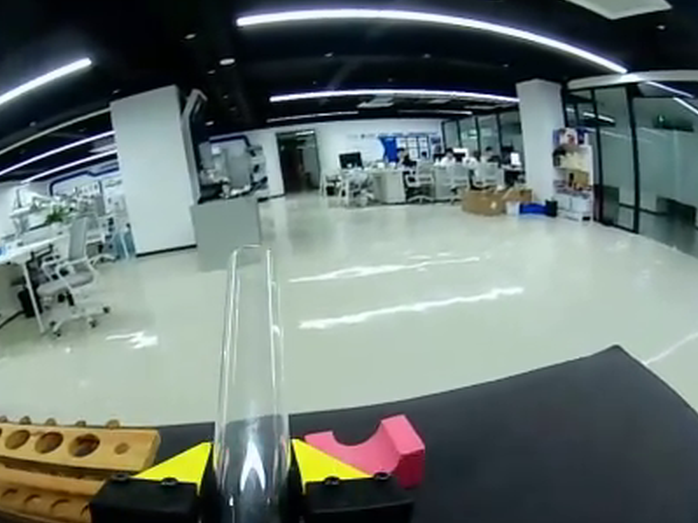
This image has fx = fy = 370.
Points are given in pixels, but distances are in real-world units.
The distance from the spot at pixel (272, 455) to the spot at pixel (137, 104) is 5277 mm.
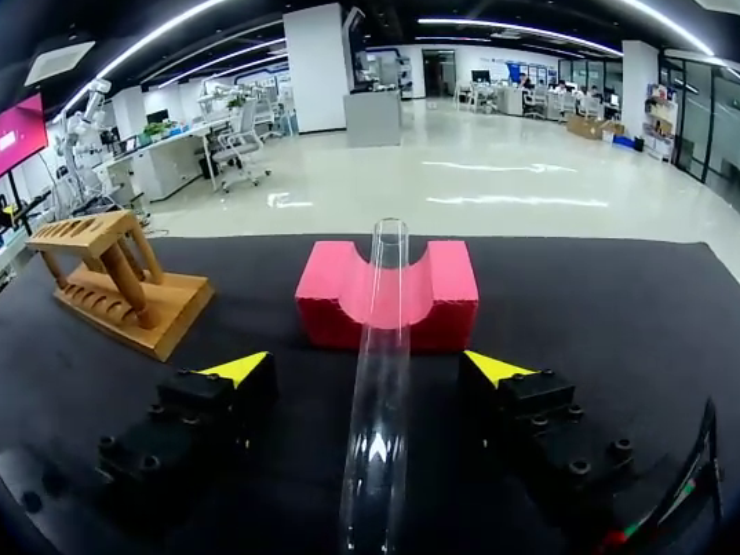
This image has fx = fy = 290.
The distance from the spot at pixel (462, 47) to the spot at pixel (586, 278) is 6636 mm.
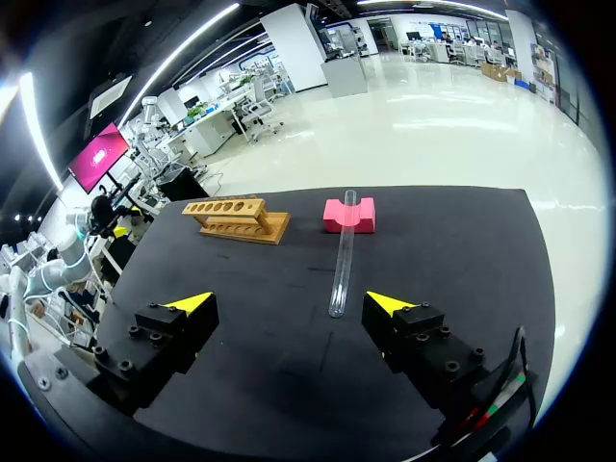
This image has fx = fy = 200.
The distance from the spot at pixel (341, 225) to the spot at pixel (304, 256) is 78 mm.
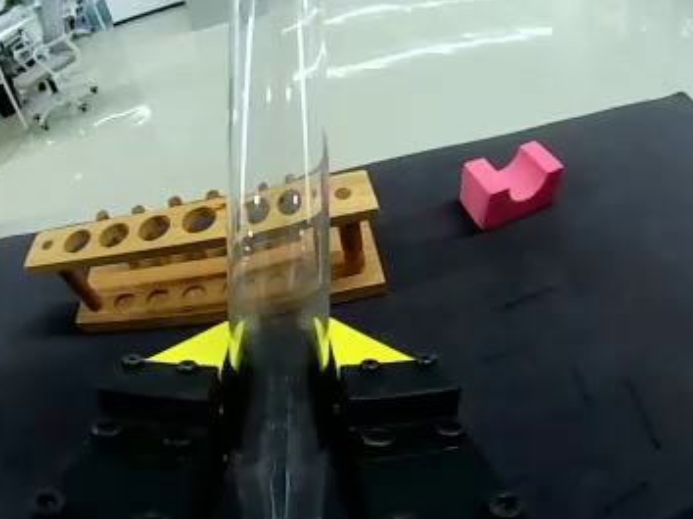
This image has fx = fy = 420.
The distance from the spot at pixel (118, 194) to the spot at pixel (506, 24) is 2765 mm.
